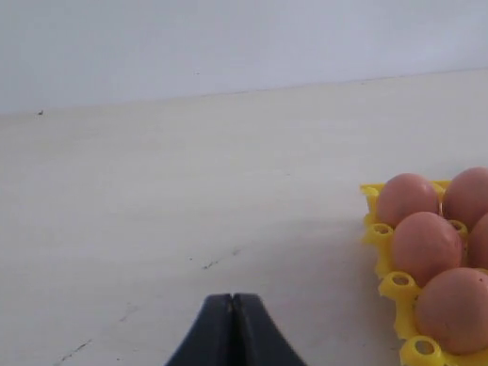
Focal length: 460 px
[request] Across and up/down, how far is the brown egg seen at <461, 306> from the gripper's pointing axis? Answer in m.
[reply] Move 0.118 m right and 0.062 m down.
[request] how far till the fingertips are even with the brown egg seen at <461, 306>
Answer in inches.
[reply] Around 4.2 in to go.
